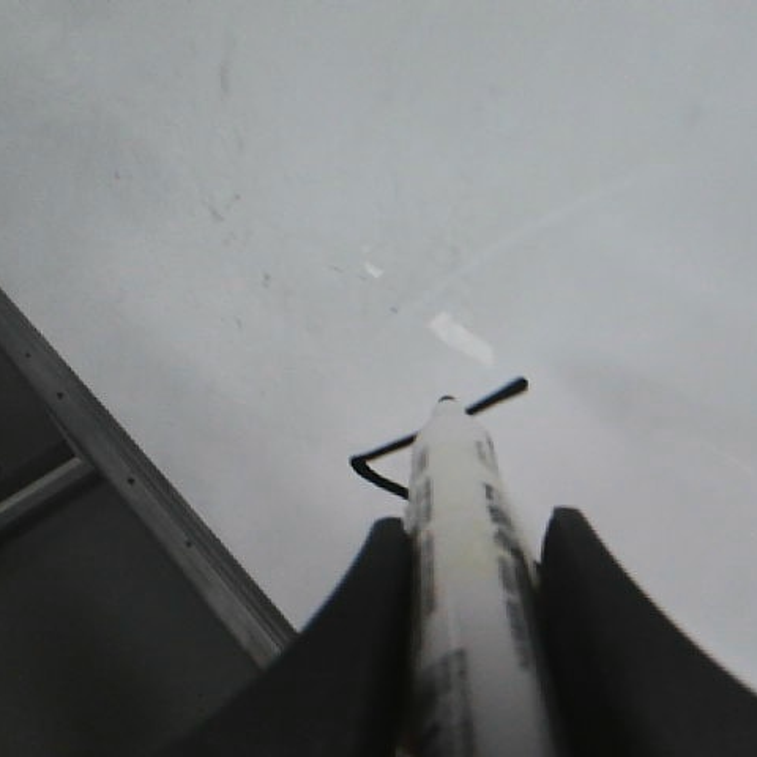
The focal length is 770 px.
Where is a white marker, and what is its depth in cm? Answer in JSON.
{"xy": [461, 566], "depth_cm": 9.2}
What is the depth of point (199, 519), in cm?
28.1
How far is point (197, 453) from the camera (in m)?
0.286
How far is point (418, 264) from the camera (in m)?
0.243
